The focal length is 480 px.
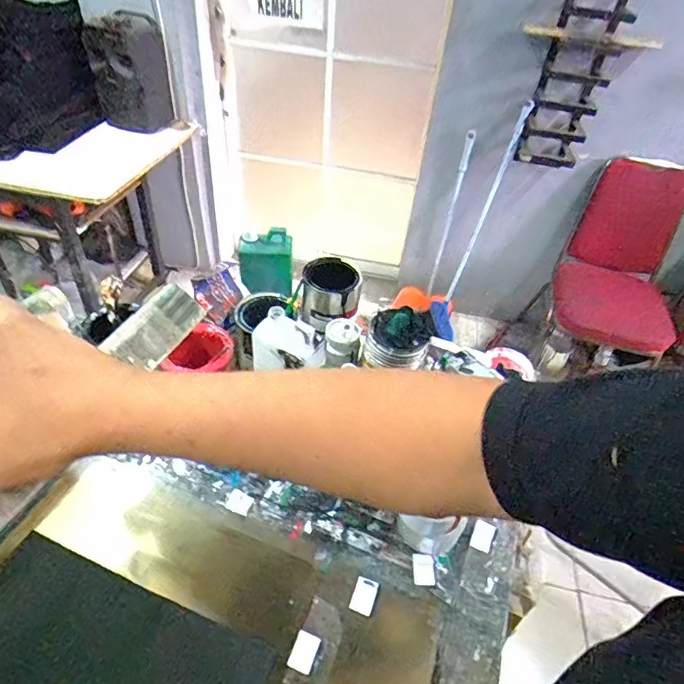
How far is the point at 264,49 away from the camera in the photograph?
6.448ft

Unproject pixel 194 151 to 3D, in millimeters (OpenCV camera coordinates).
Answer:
(-630, -813, 2051)

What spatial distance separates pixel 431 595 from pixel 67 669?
45.6cm

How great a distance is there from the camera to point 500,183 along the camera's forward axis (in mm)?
1821

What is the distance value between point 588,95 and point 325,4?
102.9cm

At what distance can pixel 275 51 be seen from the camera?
6.433 ft

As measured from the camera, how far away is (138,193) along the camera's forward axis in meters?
2.045

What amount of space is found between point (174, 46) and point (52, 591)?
1.880m

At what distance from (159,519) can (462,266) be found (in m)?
1.894

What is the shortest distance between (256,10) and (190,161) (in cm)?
63.6

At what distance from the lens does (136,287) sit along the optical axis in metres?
2.280

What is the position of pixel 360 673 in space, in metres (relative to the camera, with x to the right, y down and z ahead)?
(0.022, 0.399, 0.578)

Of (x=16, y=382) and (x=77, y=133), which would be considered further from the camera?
(x=77, y=133)

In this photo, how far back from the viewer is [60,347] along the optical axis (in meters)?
0.291

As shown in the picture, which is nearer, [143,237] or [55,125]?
[55,125]

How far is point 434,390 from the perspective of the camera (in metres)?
0.297

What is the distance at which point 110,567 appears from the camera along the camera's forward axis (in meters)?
0.644

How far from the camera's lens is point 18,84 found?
1.648 meters

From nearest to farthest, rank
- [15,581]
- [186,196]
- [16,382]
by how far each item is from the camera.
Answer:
[16,382] → [15,581] → [186,196]

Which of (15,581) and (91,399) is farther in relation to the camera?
(15,581)

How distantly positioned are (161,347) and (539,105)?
67.31 inches

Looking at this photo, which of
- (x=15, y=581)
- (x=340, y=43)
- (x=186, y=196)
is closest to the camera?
(x=15, y=581)

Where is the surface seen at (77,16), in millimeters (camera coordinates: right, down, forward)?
(-884, -1084, 1604)
